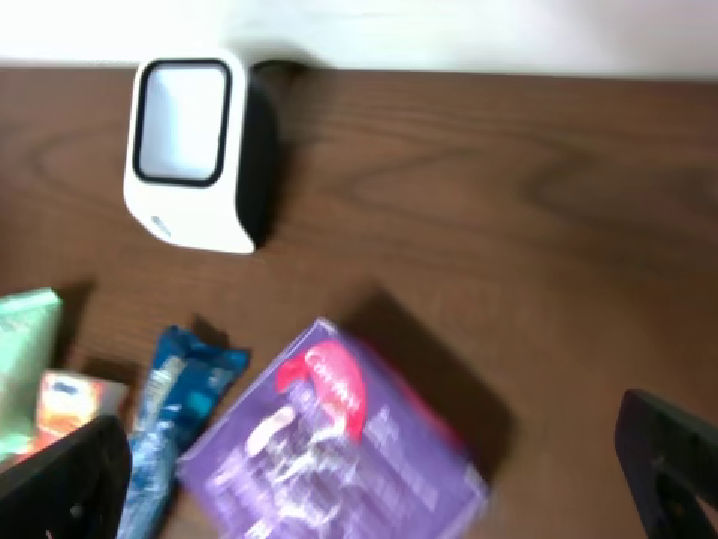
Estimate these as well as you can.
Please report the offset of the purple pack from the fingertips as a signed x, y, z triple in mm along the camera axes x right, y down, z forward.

(-15, 58, 141)

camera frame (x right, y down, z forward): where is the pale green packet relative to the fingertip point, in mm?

(-249, 5, 254)

